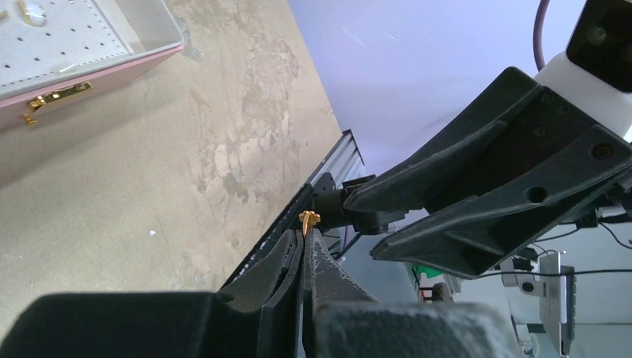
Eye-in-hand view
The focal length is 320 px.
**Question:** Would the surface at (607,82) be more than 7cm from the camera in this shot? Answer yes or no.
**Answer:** Yes.

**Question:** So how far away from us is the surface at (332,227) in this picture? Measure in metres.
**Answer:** That's 0.530m.

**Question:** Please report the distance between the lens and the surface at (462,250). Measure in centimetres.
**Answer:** Its depth is about 18.4cm.

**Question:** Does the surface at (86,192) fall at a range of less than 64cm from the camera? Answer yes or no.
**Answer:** Yes.

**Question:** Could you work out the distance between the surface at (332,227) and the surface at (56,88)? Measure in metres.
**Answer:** Just about 0.406m.

